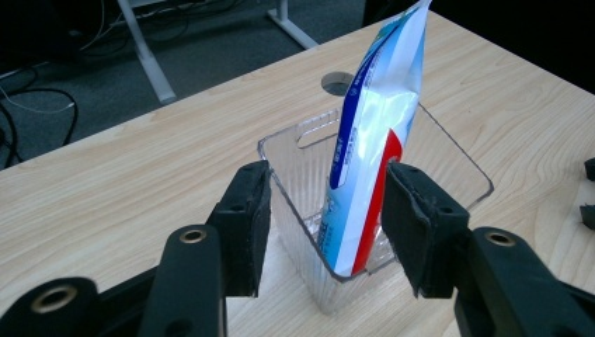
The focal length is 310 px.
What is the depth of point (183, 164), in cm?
30.9
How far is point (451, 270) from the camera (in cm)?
7.4
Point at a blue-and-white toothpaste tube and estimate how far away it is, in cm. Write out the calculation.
Position in the image: (380, 101)
Edges: (340, 124), (404, 143)
Size in the image = sqrt((404 - 340)^2 + (143 - 124)^2) = 67 px
Real size ≈ 4.1 cm
Depth = focal length * real size / size in the image = 310 * 4.1 / 67 = 19.0 cm
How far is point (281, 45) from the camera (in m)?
1.53
